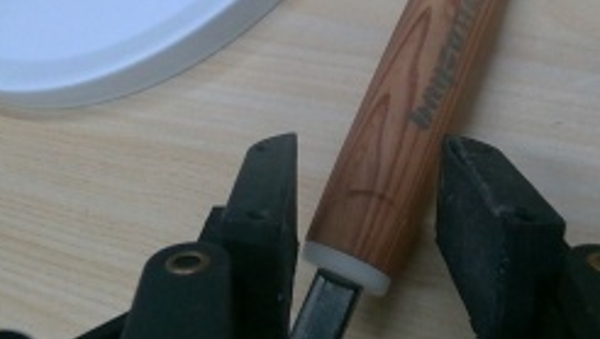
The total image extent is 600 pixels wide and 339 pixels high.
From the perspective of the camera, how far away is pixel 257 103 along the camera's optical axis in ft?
0.51

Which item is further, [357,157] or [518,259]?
[357,157]

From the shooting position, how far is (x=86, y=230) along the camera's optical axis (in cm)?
16.4

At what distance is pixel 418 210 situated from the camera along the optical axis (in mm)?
116

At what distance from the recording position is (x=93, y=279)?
158mm

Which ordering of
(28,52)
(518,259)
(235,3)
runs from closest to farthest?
1. (518,259)
2. (235,3)
3. (28,52)

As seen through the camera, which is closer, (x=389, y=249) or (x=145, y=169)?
(x=389, y=249)

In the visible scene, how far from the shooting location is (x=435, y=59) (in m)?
0.12

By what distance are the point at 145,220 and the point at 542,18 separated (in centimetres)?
12.4

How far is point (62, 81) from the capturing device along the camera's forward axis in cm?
17.1

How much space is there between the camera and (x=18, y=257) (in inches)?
6.72

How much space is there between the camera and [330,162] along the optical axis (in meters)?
0.14

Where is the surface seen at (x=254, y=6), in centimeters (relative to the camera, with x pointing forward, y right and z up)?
(16.0, -1.4, 5.0)

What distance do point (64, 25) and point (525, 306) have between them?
170 mm

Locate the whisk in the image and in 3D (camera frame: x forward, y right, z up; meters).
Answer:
(430,81), at (0.117, 0.029, 0.020)

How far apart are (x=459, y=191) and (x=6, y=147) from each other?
16.4 centimetres

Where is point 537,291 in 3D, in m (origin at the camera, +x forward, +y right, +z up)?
(0.071, 0.032, -0.016)

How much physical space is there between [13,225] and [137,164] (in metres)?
0.05
